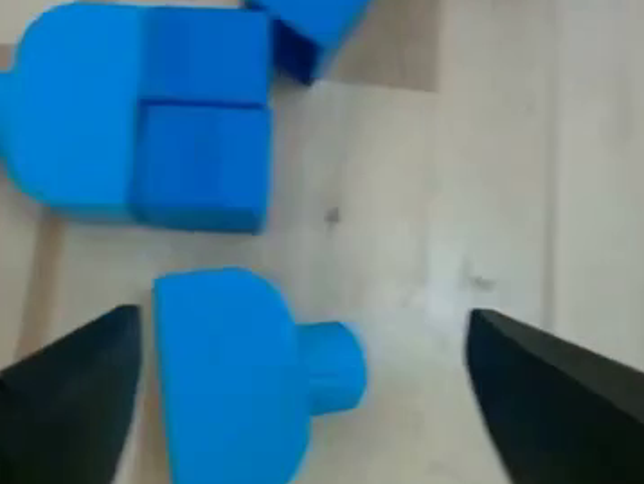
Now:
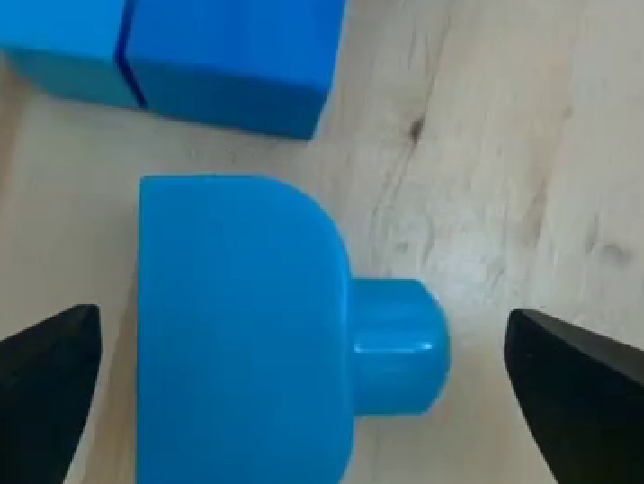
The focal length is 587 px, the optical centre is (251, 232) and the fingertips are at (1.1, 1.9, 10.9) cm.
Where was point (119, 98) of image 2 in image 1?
[125, 219]
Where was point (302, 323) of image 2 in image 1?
[265, 357]
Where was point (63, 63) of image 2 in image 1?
[92, 207]
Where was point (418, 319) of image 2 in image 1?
[343, 347]
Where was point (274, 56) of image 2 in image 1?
[227, 192]
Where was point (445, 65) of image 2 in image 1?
[348, 169]
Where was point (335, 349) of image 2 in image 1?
[290, 374]
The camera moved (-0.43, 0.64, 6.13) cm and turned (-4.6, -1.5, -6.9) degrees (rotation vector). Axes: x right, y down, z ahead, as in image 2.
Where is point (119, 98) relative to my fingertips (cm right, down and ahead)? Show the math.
Same point in image 1: (125, 219)
Lens distortion: small
Corrected for the turn = (125, 219) rotated by (4.6, 1.5, 6.9) degrees = (146, 158)
Parallax in y = 158 − 98 = 60 px
Pixels from centre = 158 − 232 = -74 px
Depth = (focal length × move down − pixels from centre × move ahead) ÷ parallax = (587 × 0.64 − (-74) × 6.13) ÷ 60 = (375.68 − (-453.62)) ÷ 60 = 829.3 ÷ 60 = 13.8 cm
Right of the camera = (x − centre x) × depth ÷ focal length = (119 − 251) × 13.8 ÷ 587 = -3.1 cm
Down from the camera = (y − centre y) × depth ÷ focal length = (98 − 232) × 13.8 ÷ 587 = -3.2 cm
From the fingertips = (right, down, depth) − fingertips = (-3.1, -3.2, 13.8) − (1.1, 1.9, 10.9) = (-4.2, -5.1, 2.9) cm
Would closing now pinch that exact spot? no
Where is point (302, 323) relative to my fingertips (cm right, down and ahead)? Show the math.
Same point in image 1: (265, 357)
Lens distortion: small
Corrected for the turn = (265, 357) rotated by (4.6, 1.5, 6.9) degrees = (268, 310)
Parallax in x = 268 − 302 = -34 px
Pixels from centre = 268 − 251 = 17 px
Depth = (focal length × move right − pixels from centre × move ahead) ÷ parallax = (587 × (-0.43) − 17 × 6.13) ÷ (-34) = (-252.41 − 104.21) ÷ (-34) = -356.62 ÷ (-34) = 10.5 cm
Right of the camera = (x − centre x) × depth ÷ focal length = (302 − 251) × 10.5 ÷ 587 = 0.9 cm
Down from the camera = (y − centre y) × depth ÷ focal length = (323 − 232) × 10.5 ÷ 587 = 1.6 cm
From the fingertips = (right, down, depth) − fingertips = (0.9, 1.6, 10.5) − (1.1, 1.9, 10.9) = (-0.2, -0.3, -0.4) cm
Would closing now pinch that exact spot? yes
